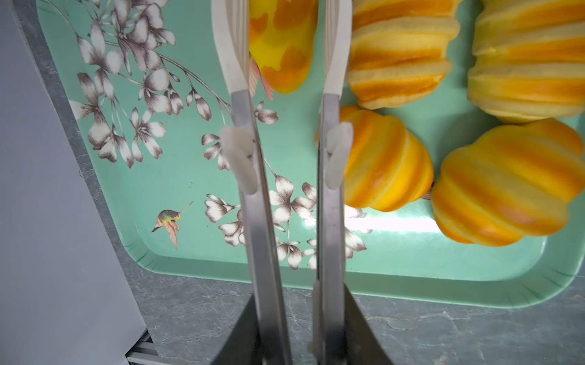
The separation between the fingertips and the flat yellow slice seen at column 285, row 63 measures 13.3 cm.
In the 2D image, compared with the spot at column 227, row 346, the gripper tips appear higher.
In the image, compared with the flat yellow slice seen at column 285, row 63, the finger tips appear lower.
